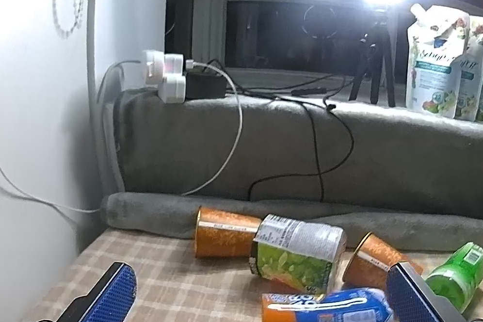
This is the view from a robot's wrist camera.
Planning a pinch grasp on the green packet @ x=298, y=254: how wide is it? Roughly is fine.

Approximately 10 cm.

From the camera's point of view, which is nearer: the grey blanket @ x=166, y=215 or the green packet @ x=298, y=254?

The green packet.

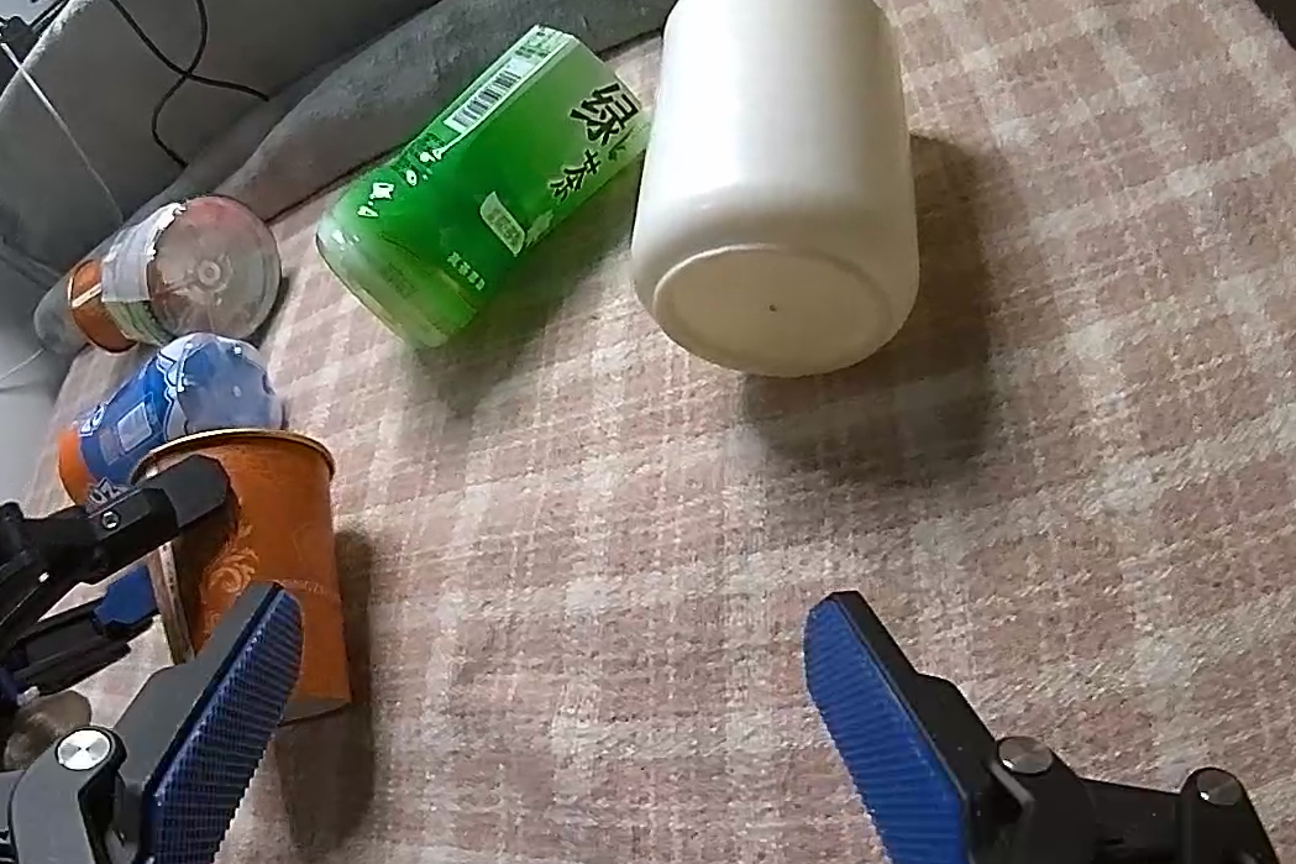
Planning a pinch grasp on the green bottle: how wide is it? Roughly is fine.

Approximately 6 cm.

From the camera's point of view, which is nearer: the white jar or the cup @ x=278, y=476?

The white jar.

